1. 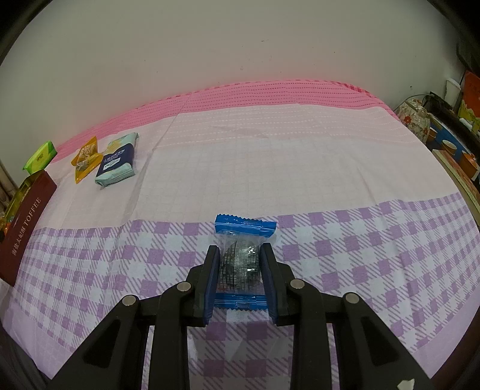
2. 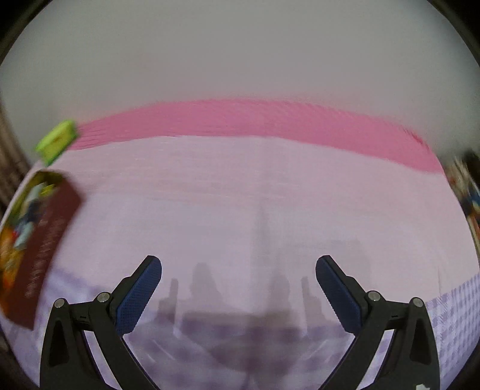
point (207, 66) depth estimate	309 millimeters.
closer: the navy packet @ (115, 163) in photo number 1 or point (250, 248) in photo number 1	Point (250, 248) in photo number 1.
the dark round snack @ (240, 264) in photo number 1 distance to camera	110 millimeters.
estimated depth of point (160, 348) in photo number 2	108 millimeters.
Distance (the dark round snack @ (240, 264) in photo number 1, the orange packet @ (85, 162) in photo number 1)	303 millimeters.
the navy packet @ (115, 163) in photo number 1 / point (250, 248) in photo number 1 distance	210 millimeters.
